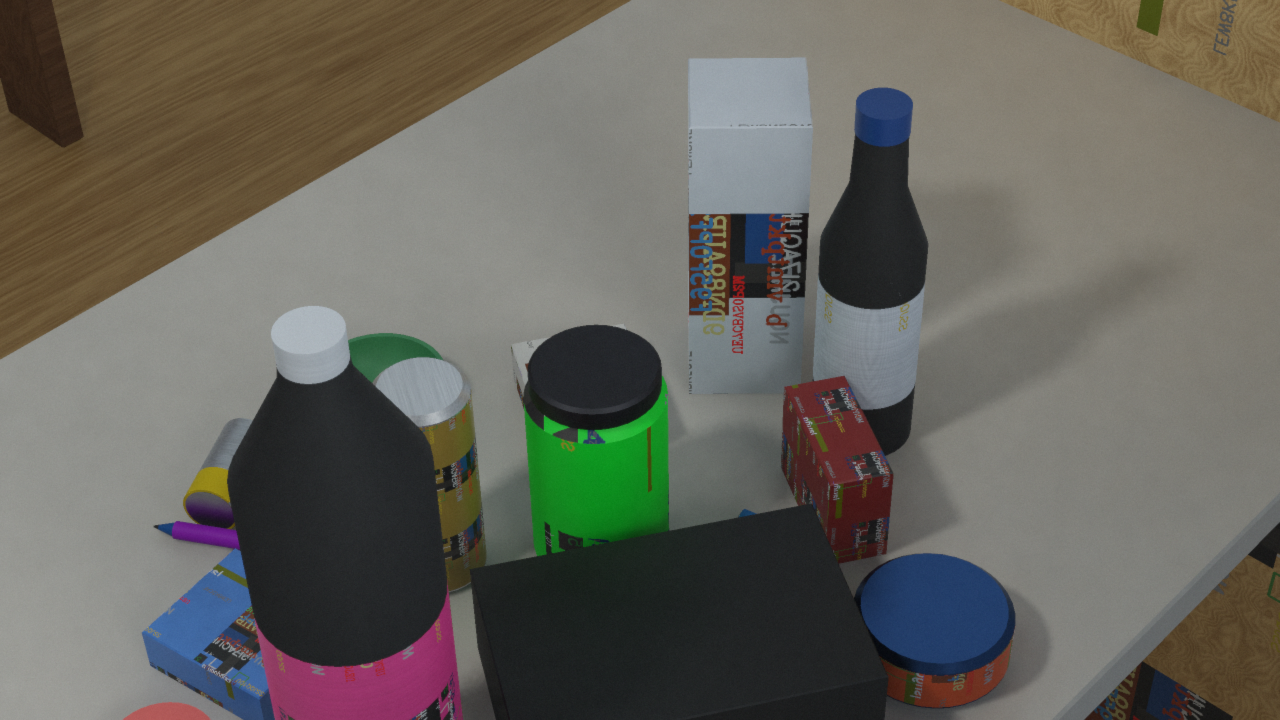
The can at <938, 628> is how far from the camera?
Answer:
42.3 in
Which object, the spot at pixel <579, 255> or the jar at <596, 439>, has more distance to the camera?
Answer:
The spot at pixel <579, 255>
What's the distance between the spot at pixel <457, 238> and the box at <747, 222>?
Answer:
10.9 in
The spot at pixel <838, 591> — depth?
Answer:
41.7 in
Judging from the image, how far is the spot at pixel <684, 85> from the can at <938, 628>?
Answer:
22.5 in
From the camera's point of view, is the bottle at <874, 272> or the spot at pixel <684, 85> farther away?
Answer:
The spot at pixel <684, 85>
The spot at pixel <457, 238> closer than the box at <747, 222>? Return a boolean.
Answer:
False
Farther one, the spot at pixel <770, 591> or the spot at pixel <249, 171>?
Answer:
The spot at pixel <249, 171>
